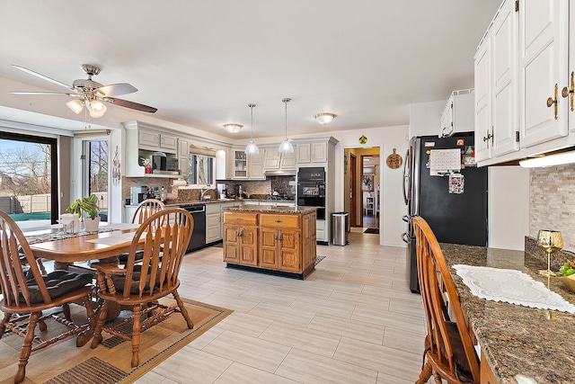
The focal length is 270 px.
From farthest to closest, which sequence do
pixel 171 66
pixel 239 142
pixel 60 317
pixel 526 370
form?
1. pixel 239 142
2. pixel 171 66
3. pixel 60 317
4. pixel 526 370

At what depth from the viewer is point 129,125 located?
448cm

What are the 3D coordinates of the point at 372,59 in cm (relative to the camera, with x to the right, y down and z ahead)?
(86, -133, 275)

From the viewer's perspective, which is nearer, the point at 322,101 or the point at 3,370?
the point at 3,370

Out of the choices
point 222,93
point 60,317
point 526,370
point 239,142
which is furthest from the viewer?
point 239,142

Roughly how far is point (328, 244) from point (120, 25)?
4815mm

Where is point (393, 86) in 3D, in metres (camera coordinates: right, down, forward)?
(1.35, -1.34, 3.48)

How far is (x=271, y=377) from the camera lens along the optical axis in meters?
1.76

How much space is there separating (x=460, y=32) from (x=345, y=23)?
3.25ft

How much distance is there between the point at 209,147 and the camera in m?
6.16

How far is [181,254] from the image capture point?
2.27m

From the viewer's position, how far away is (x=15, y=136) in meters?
4.11

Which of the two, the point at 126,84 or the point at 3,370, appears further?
the point at 126,84

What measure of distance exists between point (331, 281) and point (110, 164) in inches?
162

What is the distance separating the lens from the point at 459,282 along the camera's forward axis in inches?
46.7

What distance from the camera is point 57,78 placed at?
3.17 metres

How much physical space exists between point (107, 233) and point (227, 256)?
1.68m

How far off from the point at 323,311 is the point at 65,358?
2073 millimetres

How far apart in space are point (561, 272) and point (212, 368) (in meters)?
2.04

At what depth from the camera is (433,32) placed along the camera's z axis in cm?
227

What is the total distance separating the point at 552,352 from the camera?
26.7 inches

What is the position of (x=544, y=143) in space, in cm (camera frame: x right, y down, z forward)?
(96, -18, 102)

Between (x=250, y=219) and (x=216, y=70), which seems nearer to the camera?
(x=216, y=70)
